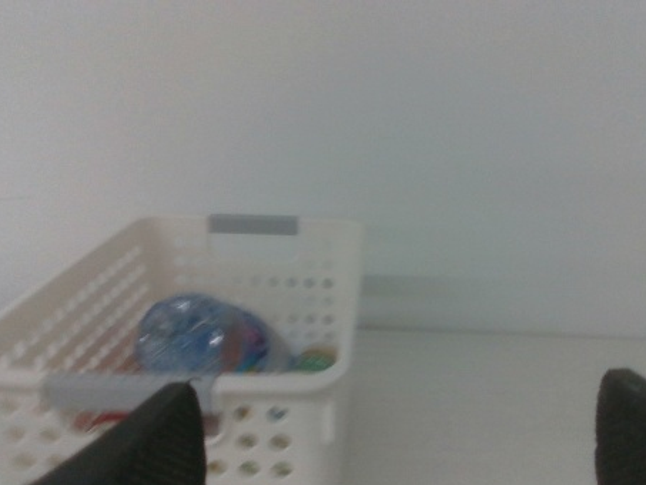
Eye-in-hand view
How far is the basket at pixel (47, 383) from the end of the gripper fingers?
198 mm
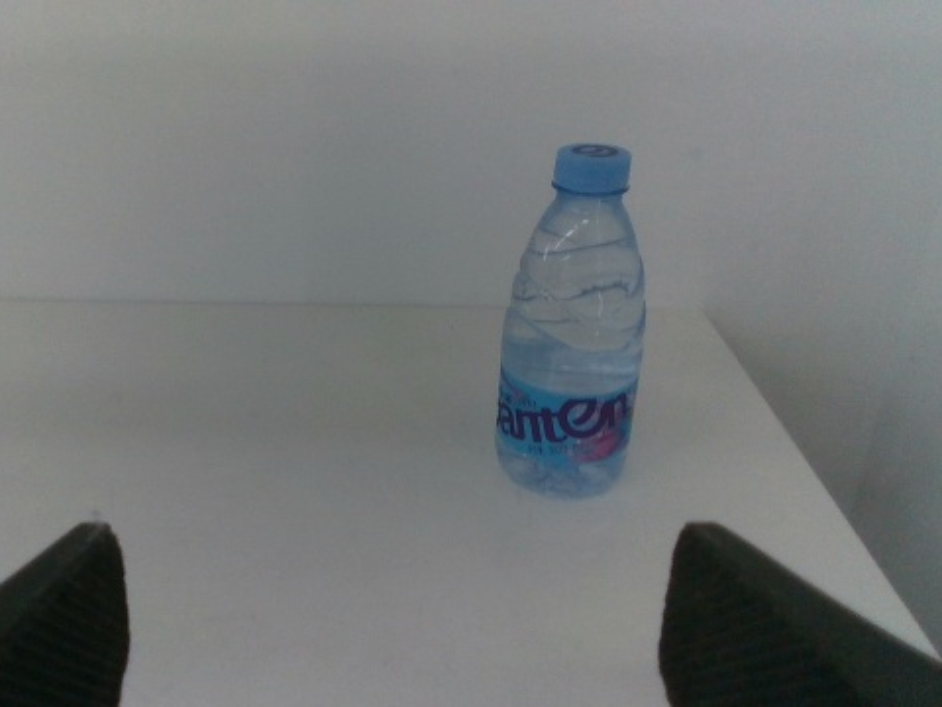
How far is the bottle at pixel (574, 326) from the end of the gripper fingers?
306 mm
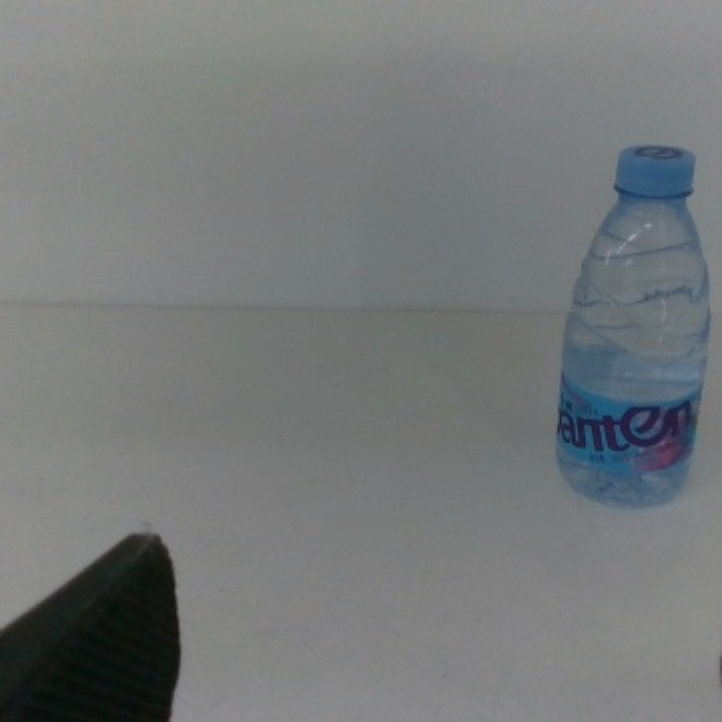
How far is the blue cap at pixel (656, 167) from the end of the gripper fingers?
299 mm
